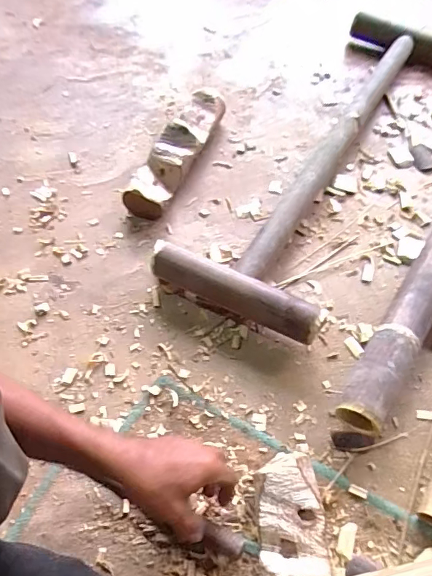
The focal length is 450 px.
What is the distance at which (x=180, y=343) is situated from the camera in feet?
2.133

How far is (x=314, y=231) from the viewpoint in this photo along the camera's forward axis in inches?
30.73

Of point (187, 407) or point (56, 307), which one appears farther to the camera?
point (56, 307)

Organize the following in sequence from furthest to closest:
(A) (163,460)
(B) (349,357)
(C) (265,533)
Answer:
(B) (349,357)
(C) (265,533)
(A) (163,460)

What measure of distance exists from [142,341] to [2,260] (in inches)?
10.23

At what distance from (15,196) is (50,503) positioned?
522 mm

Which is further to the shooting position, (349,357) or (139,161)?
(139,161)

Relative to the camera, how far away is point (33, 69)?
3.283 feet

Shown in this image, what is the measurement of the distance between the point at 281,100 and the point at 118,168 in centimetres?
37.2

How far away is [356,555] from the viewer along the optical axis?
1.580 ft

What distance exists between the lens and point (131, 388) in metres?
0.609

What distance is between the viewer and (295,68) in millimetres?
1032

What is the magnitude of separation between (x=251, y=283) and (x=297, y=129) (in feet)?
1.461

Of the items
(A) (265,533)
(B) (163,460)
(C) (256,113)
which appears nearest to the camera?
(B) (163,460)

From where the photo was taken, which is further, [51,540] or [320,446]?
[320,446]

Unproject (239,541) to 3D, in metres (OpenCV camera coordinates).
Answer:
(0.026, 0.283, 0.465)

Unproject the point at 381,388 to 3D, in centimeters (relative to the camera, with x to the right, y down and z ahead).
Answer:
(20.4, 12.5, 53.3)

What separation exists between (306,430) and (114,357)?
28.4 cm

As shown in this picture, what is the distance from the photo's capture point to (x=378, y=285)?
72.0 cm

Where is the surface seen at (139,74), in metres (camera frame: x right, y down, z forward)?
(-0.151, -0.420, 1.014)

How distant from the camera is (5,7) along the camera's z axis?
1.094m

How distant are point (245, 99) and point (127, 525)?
82.2 cm

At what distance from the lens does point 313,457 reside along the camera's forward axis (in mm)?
554
